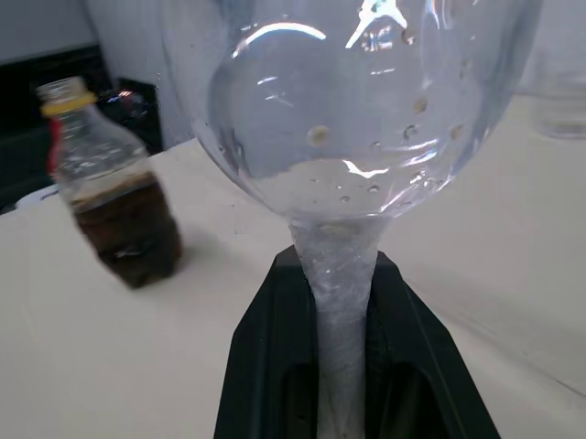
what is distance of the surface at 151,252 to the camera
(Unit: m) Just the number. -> 0.305
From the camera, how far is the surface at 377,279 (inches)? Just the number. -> 2.8
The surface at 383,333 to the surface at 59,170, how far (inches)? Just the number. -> 10.8
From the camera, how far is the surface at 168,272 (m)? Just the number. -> 0.320
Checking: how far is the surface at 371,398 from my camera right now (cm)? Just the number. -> 6.5
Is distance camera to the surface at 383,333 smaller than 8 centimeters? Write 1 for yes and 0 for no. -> 1
